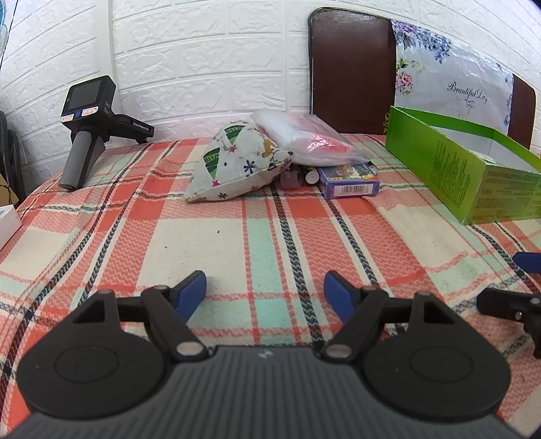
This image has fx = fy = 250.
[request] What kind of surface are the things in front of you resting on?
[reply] A striped, woven-looking cloth
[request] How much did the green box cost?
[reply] I can't tell its price from the photo.
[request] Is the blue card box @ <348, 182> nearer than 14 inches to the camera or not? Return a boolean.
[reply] true
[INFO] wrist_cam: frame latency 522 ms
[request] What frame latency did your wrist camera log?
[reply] The logged frame latency was 522 ms.
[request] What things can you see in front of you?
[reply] A green open box, a small blue box, crinkled plastic packets, a black device on a stand, and brown chair backs
